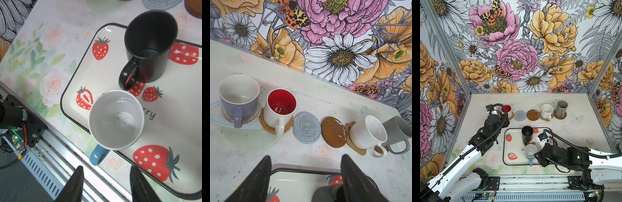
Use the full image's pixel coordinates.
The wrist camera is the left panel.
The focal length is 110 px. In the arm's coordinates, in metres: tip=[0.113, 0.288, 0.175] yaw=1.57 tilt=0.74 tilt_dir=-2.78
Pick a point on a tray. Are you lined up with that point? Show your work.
Tray: at (201, 148)
Going straight down, the gripper lands at: (128, 147)
Error right in the image ≈ 0.135 m
Error up in the image ≈ 0.001 m
Image right, in the arm's axes = (cos(yaw), sin(yaw)) = (cos(1.57), sin(1.57)) = (0.001, 1.000)
Image up, in the arm's axes = (-sin(yaw), cos(yaw)) = (-1.000, 0.001)
Move = error right × image right + error up × image up = 0.135 × (0.001, 1.000) + 0.001 × (-1.000, 0.001) = (-0.001, 0.135) m
New position = tip + move = (0.113, 0.288) + (-0.001, 0.135) = (0.112, 0.423) m
Distance to move = √((-0.001)² + 0.135²) = 0.135 m
Lined up (within 0.02 m)? 0.135 ≥ 0.02, so no
